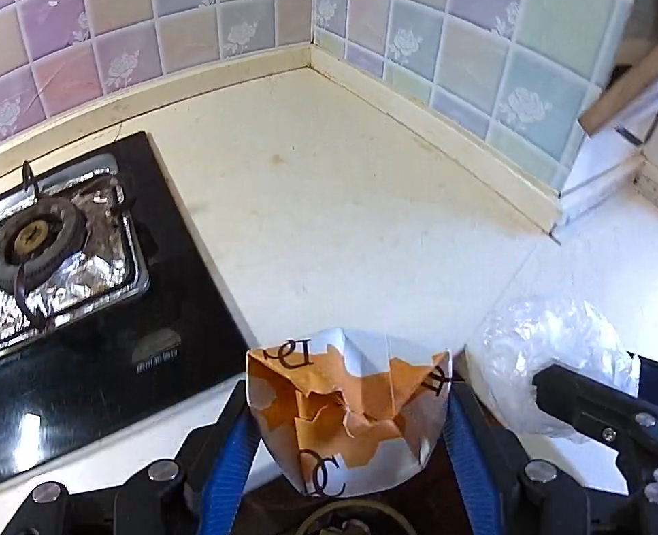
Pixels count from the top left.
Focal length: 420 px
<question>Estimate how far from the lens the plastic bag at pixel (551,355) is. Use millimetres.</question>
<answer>136 millimetres</answer>
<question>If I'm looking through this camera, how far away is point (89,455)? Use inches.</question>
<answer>10.6 inches</answer>
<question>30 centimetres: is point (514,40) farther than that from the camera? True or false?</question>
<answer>True</answer>
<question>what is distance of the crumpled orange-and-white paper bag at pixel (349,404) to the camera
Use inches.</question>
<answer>4.2 inches</answer>
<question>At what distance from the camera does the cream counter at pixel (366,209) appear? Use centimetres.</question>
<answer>45.5 centimetres</answer>
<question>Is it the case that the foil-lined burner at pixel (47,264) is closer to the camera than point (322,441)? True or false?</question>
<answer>False</answer>
